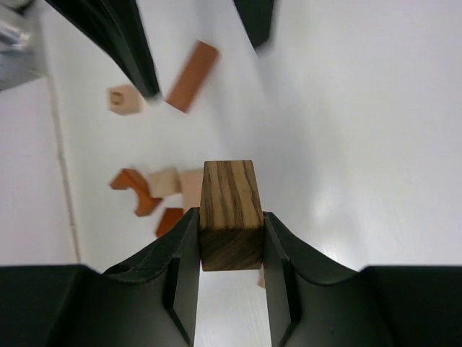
I want to know how far the striped wooden block near (230, 191) is from the camera.
146 mm or so.

Any idea how wide the striped wooden block near (230, 191) is?
About 29 mm across.

